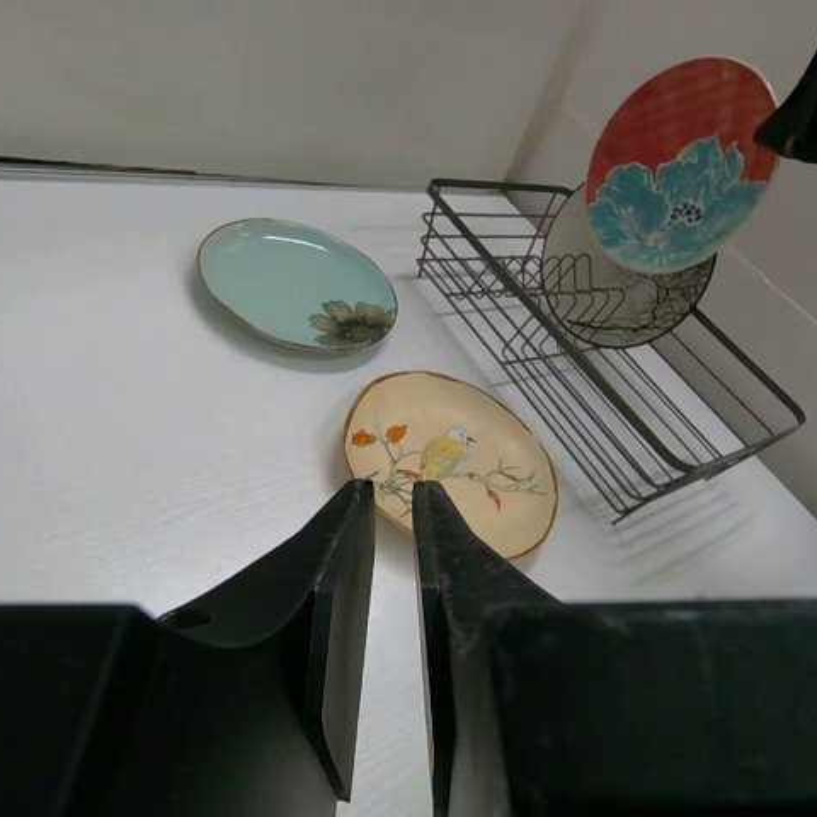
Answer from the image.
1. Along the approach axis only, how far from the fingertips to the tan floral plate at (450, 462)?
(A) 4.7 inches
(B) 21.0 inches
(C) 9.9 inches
C
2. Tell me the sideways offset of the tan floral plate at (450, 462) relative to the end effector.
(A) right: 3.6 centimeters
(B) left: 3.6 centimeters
A
